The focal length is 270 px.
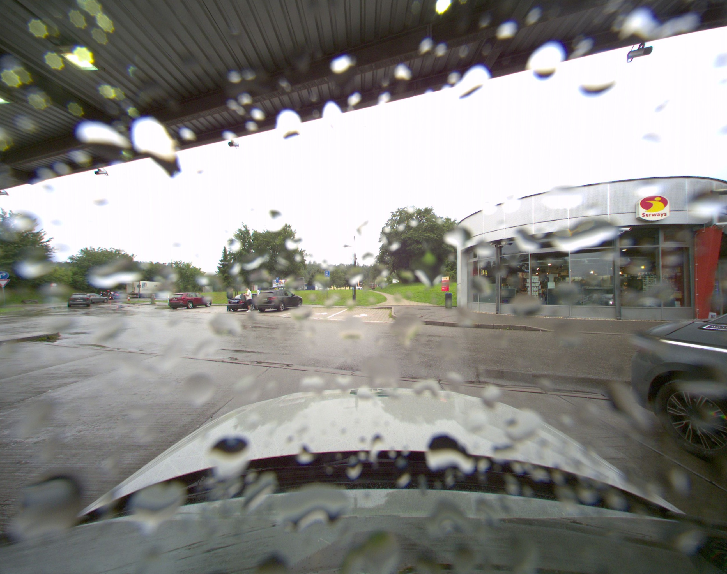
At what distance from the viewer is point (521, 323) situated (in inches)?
388

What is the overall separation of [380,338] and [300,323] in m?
5.75

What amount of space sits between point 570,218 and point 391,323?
8.64 m

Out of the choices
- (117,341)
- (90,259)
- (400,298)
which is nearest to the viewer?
(117,341)

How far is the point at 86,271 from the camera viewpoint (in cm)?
5358

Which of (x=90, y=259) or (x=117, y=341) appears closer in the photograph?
(x=117, y=341)

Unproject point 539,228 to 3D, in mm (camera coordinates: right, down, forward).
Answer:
(7573, -2498, 12033)

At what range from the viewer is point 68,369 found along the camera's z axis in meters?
5.32

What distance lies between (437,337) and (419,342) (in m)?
0.93

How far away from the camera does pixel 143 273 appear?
77198 mm

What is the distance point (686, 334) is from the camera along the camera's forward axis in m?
2.50

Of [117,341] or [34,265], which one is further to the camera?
[34,265]

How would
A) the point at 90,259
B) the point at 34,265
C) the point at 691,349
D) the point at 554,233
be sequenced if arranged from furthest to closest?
the point at 90,259, the point at 34,265, the point at 554,233, the point at 691,349

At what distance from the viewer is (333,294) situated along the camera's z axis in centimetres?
2943

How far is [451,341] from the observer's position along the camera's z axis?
7637 millimetres

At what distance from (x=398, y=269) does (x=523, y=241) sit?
39.8 meters

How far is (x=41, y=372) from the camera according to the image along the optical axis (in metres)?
5.16

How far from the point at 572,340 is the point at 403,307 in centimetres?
1111

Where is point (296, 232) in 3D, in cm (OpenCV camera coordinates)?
(-1478, -1073, 5558)

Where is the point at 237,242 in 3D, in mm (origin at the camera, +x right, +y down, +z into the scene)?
(-26633, -8581, 55378)

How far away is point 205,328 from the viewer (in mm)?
11099

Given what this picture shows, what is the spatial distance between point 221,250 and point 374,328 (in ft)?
151

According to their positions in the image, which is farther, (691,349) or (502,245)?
(502,245)
